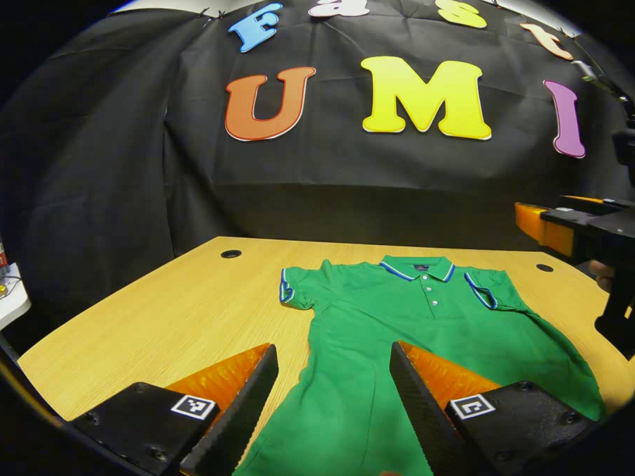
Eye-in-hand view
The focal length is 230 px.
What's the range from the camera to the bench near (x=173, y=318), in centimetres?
Around 28.5 cm
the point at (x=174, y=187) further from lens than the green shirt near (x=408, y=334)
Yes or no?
Yes
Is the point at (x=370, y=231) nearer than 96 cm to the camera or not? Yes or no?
Yes
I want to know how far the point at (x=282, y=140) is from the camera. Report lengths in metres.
Around 0.557 m
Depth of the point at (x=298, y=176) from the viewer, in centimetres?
Around 57.2 cm
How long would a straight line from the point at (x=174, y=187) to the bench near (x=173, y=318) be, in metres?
Around 0.606 m
